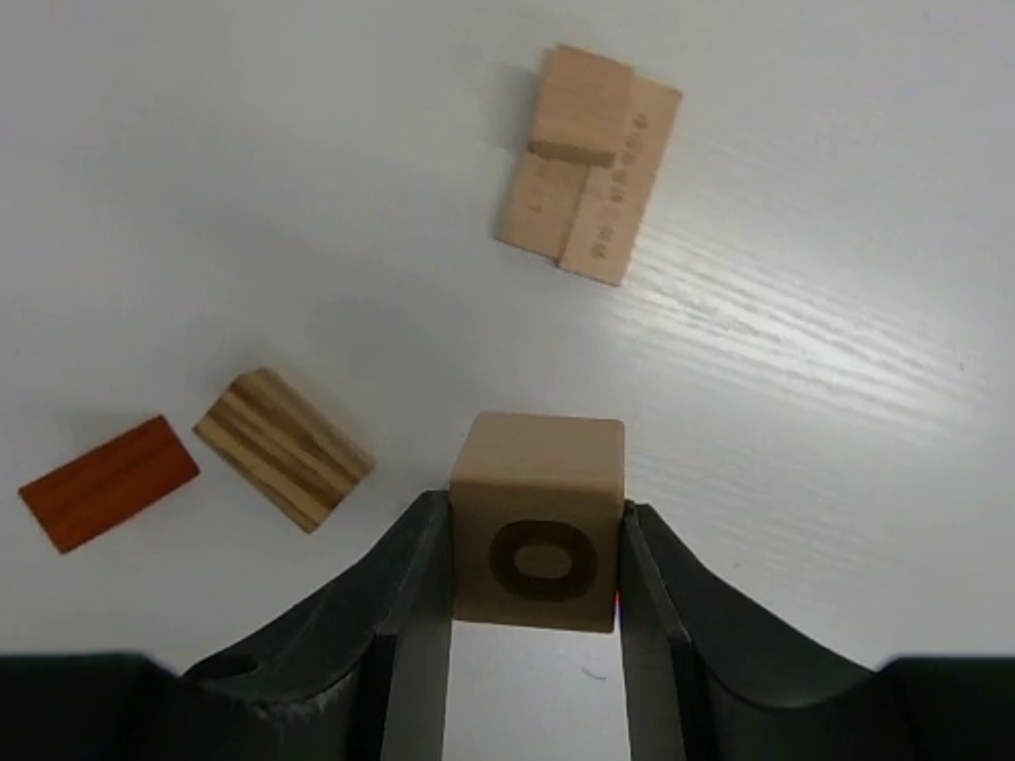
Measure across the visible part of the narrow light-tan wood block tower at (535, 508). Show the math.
Physical span ≈ 3.8 cm
Endpoints: (529, 625), (541, 416)
Span in pixels = √((541 - 529)² + (625 - 416)²) = 209 px
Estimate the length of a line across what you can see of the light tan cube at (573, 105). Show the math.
Physical span ≈ 2.9 cm
Endpoints: (540, 98), (625, 116)
Span in pixels = √((625 - 540)² + (116 - 98)²) = 87 px
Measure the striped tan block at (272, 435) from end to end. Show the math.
Physical span ≈ 5.9 cm
Endpoints: (224, 392), (342, 498)
Span in pixels = √((342 - 224)² + (498 - 392)²) = 159 px
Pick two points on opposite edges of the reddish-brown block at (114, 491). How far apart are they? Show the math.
Physical span ≈ 3.0 cm
Endpoints: (92, 450), (129, 518)
Span in pixels = √((129 - 92)² + (518 - 450)²) = 77 px
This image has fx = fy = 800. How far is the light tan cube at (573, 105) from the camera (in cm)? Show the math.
Distance = focal length × physical span / span in pixels = 800 × 2.9 / 87 = 26.7 cm
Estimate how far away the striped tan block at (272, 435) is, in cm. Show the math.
Distance = focal length × physical span / span in pixels = 800 × 5.9 / 159 = 29.7 cm
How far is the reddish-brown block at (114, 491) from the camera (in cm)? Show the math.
Distance = focal length × physical span / span in pixels = 800 × 3.0 / 77 = 31.2 cm
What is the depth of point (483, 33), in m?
0.30
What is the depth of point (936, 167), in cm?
30.5
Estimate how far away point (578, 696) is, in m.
0.34
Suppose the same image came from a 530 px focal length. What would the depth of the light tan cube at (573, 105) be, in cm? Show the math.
Distance = focal length × physical span / span in pixels = 530 × 2.9 / 87 = 17.7 cm
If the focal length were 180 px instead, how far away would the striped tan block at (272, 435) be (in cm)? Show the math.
Distance = focal length × physical span / span in pixels = 180 × 5.9 / 159 = 6.7 cm
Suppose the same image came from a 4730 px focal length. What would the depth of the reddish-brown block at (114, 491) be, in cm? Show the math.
Distance = focal length × physical span / span in pixels = 4730 × 3.0 / 77 = 184.3 cm
